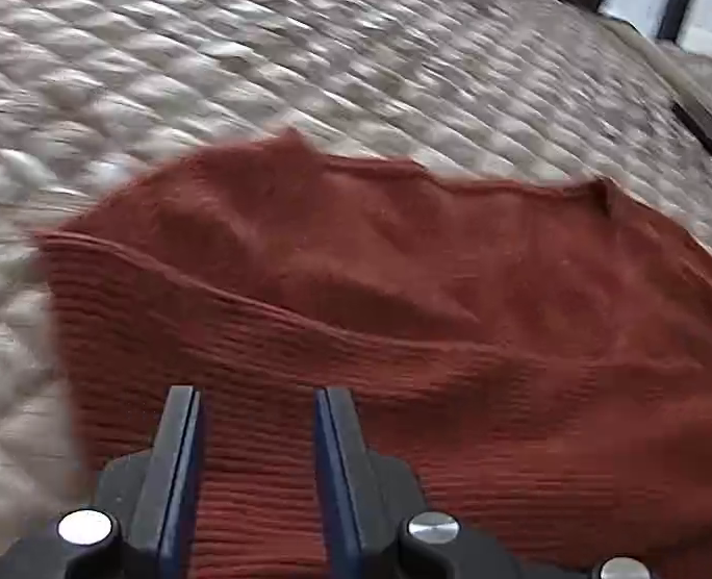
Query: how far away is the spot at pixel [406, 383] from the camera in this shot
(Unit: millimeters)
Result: Along the camera's viewing axis, the spot at pixel [406, 383] is 178 millimeters out.
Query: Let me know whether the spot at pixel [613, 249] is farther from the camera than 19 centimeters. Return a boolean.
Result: True
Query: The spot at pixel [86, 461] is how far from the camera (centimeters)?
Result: The spot at pixel [86, 461] sits 13.7 centimeters from the camera.
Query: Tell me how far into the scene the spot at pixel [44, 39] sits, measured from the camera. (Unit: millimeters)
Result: Relative to the camera, the spot at pixel [44, 39] sits at a depth of 256 millimeters.
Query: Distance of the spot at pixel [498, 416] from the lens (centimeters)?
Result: From the viewpoint of this photo, the spot at pixel [498, 416] is 18.5 centimeters away.
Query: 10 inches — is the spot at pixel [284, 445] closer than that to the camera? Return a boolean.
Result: True
